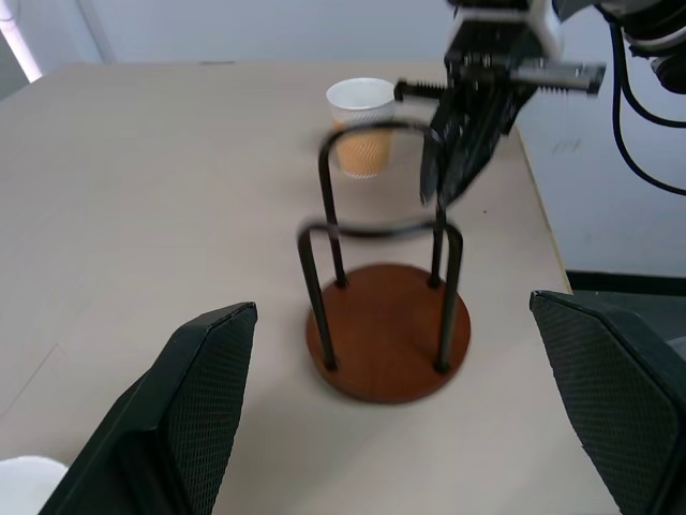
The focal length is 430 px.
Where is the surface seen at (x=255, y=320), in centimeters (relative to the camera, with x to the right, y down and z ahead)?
(-2.2, 1.5, 10.5)

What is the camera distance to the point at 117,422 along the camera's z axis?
0.06 metres

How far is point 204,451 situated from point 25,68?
41.80 inches

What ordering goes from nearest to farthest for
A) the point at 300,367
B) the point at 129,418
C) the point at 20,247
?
the point at 129,418 → the point at 300,367 → the point at 20,247

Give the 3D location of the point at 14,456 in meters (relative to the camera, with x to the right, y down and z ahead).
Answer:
(-0.198, 0.119, 0.252)

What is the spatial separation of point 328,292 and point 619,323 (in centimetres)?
24.8

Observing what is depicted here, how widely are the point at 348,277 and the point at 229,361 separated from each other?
0.24 m

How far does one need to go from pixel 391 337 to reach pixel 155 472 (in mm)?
234

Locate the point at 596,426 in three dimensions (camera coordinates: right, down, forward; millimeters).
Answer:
(47, 31, 78)

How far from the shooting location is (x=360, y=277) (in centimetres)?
32.3

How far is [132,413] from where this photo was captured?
61 mm

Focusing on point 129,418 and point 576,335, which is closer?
point 129,418

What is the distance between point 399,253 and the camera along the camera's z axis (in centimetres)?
35.0

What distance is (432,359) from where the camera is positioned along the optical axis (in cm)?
27.2

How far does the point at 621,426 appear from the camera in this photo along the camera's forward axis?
7.0cm

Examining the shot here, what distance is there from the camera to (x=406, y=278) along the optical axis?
1.050ft

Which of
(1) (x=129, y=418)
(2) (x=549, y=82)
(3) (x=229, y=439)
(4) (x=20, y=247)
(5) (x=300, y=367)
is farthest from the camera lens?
(4) (x=20, y=247)

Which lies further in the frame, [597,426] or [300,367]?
[300,367]

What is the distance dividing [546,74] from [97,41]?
2.995ft

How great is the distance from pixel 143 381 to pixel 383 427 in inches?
8.32

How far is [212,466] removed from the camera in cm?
7.4

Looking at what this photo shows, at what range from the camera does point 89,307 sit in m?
0.33

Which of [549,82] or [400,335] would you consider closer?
[549,82]
